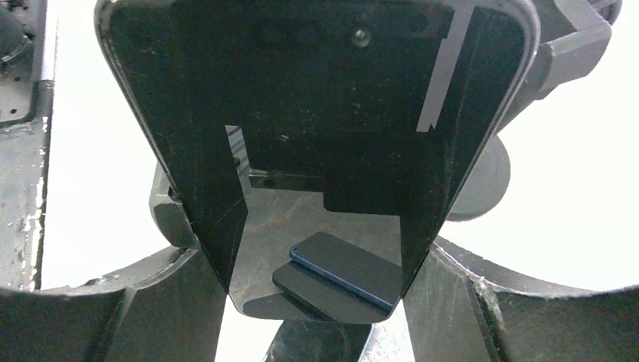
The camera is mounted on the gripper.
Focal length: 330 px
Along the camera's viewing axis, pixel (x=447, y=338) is 8.8 cm out.
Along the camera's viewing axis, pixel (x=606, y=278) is 29.2 cm out.
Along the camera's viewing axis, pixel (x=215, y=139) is 7.7 cm out.
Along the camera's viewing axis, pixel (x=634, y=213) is 31.4 cm out.
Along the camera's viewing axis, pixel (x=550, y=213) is 31.2 cm out.
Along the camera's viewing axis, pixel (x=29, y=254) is 28.9 cm out.
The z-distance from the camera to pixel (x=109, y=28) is 5.5 cm.
